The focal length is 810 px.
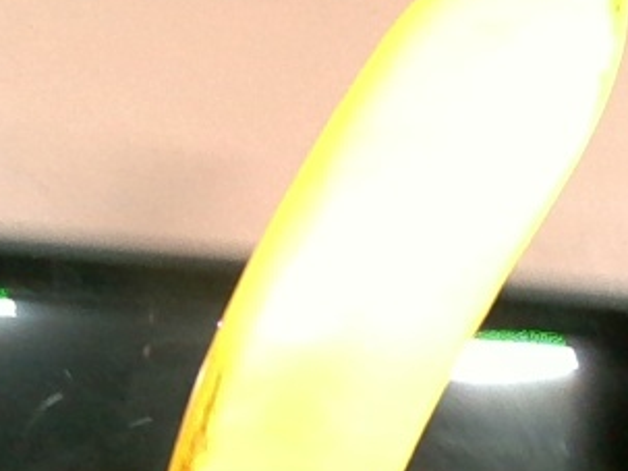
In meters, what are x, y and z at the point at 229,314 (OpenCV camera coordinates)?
(-0.012, 0.011, 0.113)

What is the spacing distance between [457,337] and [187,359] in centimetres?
19.2

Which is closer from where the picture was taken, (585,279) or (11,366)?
(11,366)

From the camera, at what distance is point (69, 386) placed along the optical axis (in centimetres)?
28.3

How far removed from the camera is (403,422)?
0.11m

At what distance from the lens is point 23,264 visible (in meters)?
0.22

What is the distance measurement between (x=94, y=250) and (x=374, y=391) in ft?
0.38

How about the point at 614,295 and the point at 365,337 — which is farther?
the point at 614,295

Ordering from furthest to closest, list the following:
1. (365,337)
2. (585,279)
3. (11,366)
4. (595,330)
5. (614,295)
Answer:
(585,279) > (11,366) > (595,330) > (614,295) > (365,337)

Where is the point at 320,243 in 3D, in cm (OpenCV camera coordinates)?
(0.1, 0.1, 10.5)

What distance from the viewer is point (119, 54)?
11.80 inches

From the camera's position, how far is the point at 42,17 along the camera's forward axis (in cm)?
29.9

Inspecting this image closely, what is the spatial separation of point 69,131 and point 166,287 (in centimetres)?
8.9

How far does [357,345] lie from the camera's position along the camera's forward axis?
10.5 cm

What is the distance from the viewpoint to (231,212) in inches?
11.64

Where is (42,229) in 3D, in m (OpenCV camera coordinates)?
(-0.098, -0.002, 0.290)

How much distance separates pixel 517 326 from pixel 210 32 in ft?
0.51

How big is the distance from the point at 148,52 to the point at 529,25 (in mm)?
217

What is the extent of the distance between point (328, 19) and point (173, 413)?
0.16 meters

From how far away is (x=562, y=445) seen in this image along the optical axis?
29.3cm

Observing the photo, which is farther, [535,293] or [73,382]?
[73,382]

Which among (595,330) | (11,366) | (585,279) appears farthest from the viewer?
(585,279)

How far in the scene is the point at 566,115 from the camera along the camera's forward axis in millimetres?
106
